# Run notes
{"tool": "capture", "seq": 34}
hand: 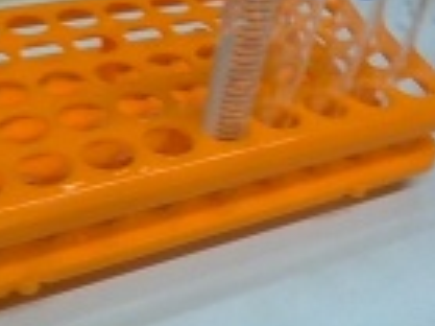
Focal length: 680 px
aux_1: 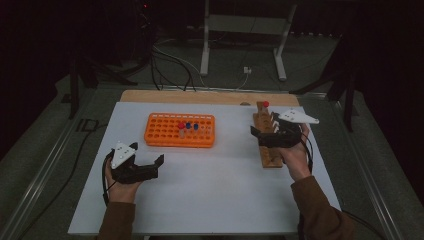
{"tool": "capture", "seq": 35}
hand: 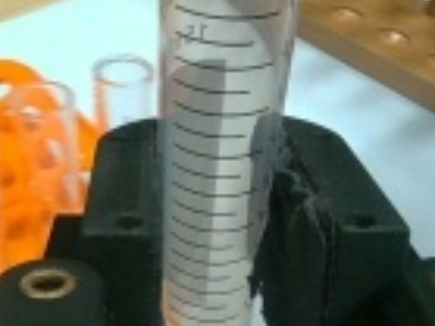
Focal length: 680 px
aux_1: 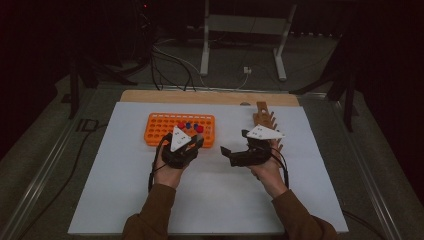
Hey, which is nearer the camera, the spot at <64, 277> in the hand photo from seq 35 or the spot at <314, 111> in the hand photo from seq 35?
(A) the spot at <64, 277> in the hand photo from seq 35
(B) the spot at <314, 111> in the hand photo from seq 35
A
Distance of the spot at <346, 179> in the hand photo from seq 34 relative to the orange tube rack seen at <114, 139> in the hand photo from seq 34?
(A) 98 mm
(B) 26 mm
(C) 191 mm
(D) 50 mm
A
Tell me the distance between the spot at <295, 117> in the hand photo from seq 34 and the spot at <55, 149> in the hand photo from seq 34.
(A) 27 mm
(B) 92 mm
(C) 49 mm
B
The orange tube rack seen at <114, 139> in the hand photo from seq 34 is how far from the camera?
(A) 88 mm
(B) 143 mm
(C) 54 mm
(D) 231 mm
D
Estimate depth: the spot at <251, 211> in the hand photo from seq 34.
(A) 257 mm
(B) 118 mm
A
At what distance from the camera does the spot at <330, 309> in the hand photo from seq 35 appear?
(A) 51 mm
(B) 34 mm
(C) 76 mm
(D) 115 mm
C
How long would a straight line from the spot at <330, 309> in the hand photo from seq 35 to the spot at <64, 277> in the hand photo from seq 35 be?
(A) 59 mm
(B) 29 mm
B
